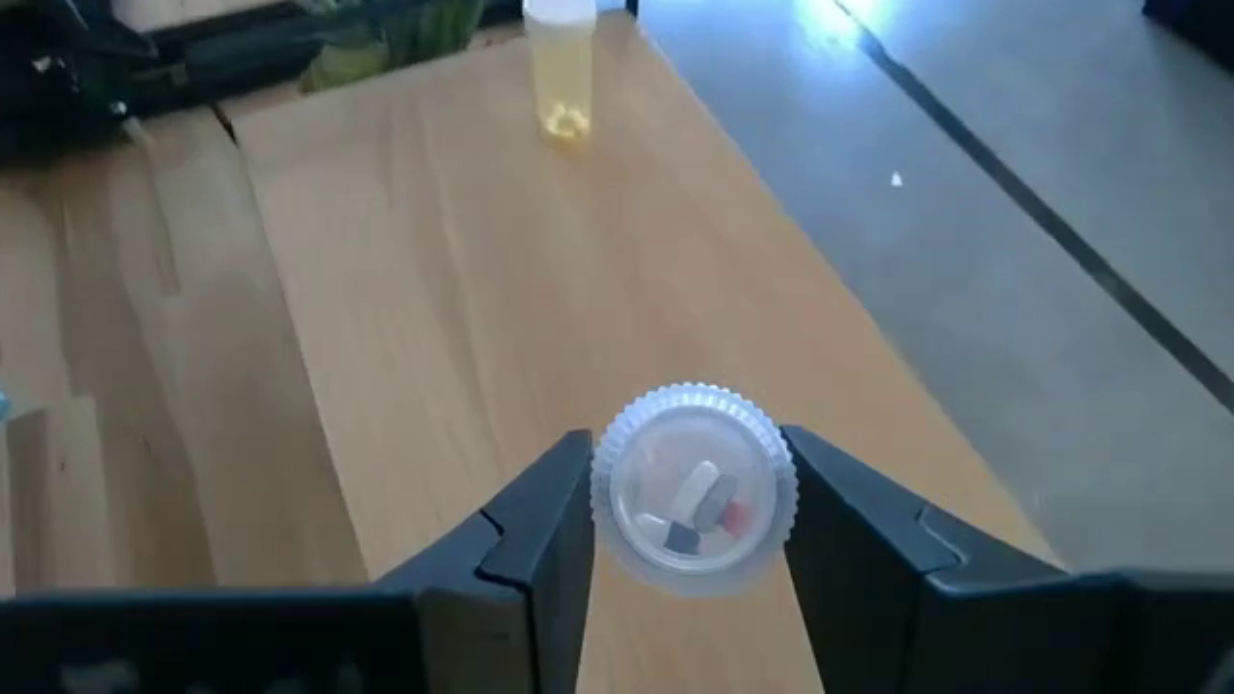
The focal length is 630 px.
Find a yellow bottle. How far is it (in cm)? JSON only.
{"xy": [567, 47], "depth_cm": 24.7}
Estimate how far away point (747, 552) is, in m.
0.091
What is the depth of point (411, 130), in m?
0.274
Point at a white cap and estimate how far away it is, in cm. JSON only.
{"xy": [691, 465], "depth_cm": 9.2}
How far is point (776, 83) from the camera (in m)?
1.768
